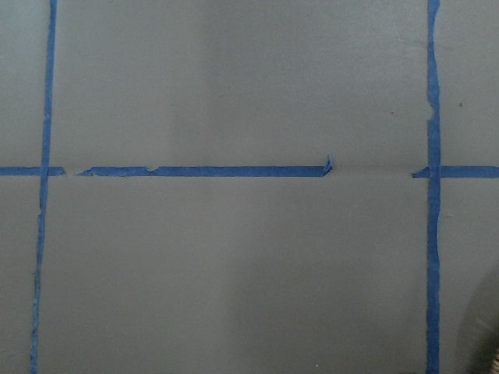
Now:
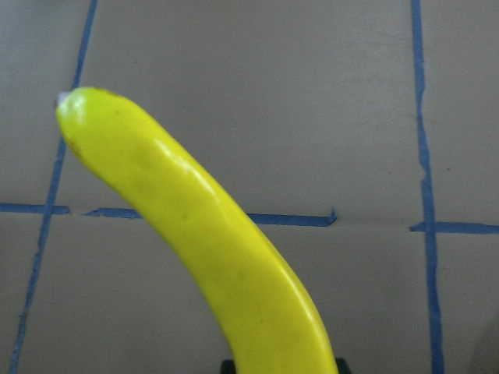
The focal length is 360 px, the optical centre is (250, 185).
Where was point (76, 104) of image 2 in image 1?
moved
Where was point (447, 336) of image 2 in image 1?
[445, 286]
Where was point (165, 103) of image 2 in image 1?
[145, 47]
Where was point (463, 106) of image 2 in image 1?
[484, 26]
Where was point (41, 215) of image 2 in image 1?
[38, 177]
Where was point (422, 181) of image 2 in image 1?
[428, 121]
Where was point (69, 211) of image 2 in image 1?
[63, 172]
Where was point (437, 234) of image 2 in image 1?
[442, 179]
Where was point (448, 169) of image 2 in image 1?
[460, 105]
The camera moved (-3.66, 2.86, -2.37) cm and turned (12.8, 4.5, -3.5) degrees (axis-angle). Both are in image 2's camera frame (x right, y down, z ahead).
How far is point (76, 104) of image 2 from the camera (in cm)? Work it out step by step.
Match in image 1: it moved, so can't triangulate
Depth ≈ 14.4 cm
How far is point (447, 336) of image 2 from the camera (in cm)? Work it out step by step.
Match in image 1: (445, 286)
Lens distortion: small
With the camera's turn undone = (445, 286) rotated by (-12.8, -4.5, 3.5) degrees = (417, 386)
Disparity in y = 386 - 336 = 50 px
Pixels from centre = 386 - 185 = 201 px
Depth = (focal length · move down - pixels from centre · move ahead) / disparity = (360 · 2.86 - 201 · (-2.37)) / 50 = (1029.6 - (-476.37)) / 50 = 1505.97 / 50 = 30.1 cm
